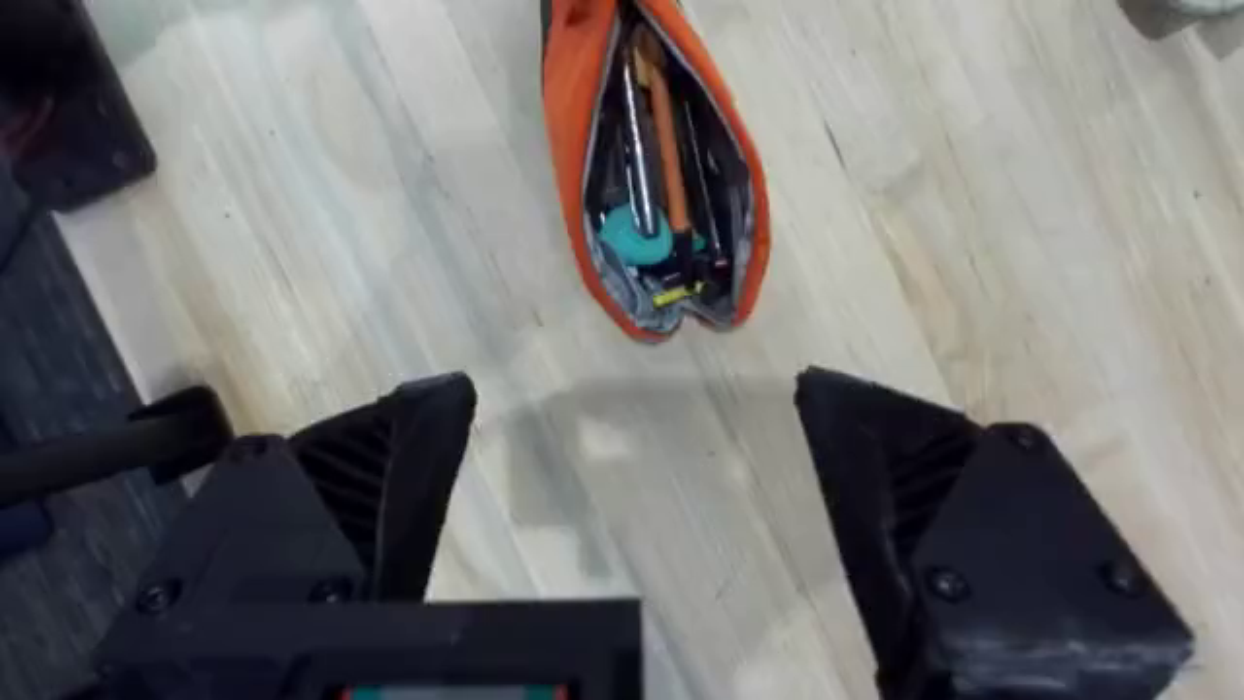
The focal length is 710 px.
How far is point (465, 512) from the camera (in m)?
0.435
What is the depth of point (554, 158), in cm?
36.2
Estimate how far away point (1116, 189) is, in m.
0.440
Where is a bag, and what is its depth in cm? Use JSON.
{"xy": [654, 152], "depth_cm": 39.9}
